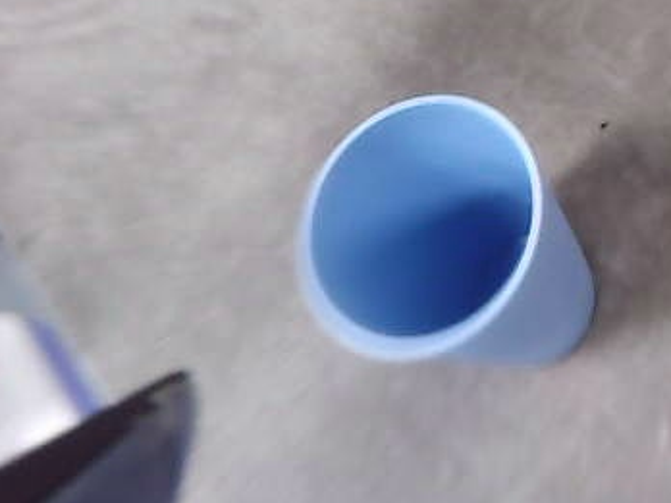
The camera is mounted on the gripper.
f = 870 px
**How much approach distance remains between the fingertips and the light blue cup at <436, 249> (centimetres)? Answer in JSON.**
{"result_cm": 21.4}

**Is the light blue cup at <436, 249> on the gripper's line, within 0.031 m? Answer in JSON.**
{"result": false}

